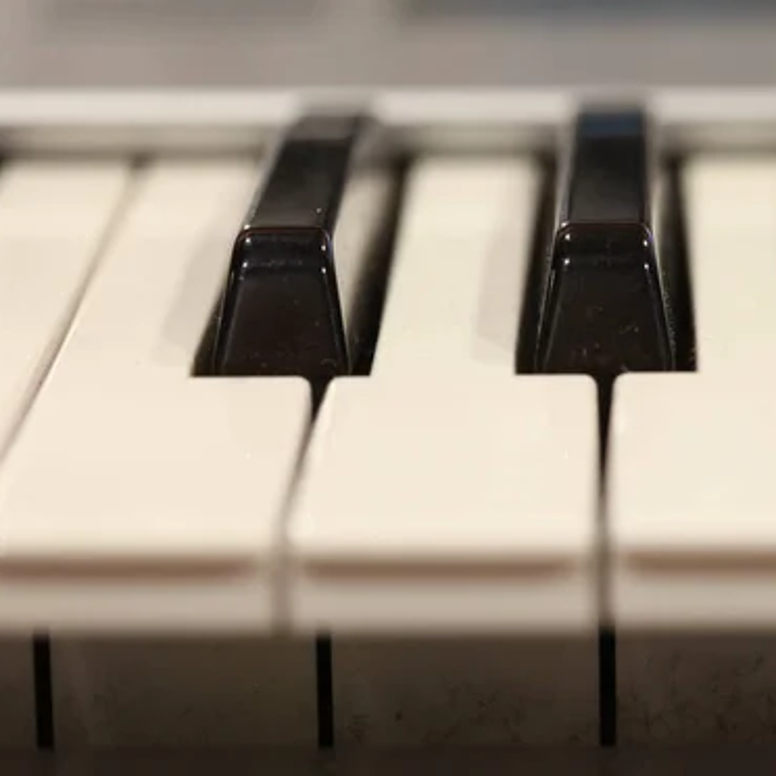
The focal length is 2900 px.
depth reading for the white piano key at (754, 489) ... 9.2 inches
